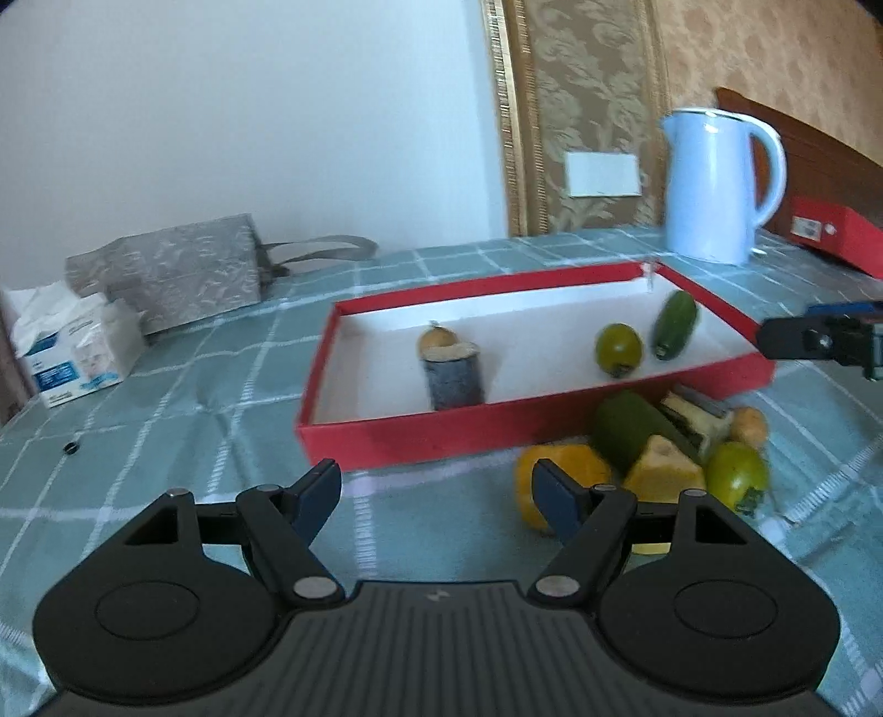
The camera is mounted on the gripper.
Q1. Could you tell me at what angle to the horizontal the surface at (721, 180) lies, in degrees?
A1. 82 degrees

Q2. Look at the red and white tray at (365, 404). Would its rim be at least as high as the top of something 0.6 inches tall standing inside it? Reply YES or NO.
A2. YES

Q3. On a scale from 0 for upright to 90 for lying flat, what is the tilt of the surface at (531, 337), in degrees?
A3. 89 degrees

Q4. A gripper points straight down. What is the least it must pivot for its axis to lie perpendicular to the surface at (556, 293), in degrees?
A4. 70 degrees

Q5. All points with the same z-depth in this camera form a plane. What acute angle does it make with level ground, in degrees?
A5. 61 degrees

